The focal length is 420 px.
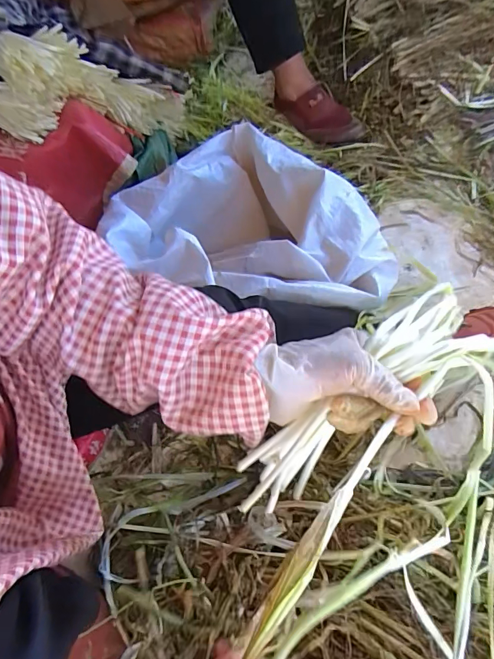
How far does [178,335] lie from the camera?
0.282 m

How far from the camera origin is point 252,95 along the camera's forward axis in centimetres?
103.9

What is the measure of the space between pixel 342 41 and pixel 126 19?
0.477m

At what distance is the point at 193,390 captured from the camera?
11.98 inches

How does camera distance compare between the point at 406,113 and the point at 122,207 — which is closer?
the point at 122,207

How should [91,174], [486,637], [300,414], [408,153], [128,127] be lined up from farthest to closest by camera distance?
1. [408,153]
2. [128,127]
3. [91,174]
4. [486,637]
5. [300,414]

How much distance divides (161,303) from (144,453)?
394mm

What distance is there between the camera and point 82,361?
0.304m

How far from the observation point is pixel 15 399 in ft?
1.277

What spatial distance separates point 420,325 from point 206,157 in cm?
56.0

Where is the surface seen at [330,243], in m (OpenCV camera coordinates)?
(0.123, -0.126, 0.638)

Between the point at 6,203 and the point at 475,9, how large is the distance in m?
1.035

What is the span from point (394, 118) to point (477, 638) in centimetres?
96.8

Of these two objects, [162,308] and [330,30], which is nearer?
[162,308]

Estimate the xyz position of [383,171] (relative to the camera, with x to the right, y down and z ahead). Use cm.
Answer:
(28.0, -32.3, 89.5)

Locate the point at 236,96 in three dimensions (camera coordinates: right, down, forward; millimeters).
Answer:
(-28, -559, 1044)

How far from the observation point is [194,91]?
1032 millimetres

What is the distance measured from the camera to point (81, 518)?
0.413 m

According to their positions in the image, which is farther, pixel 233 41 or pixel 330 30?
pixel 233 41

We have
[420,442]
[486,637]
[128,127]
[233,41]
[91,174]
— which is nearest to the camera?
[486,637]

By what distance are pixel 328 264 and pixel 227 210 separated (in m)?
0.226

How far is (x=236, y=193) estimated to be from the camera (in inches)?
29.88

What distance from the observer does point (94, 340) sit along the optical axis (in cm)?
30.1
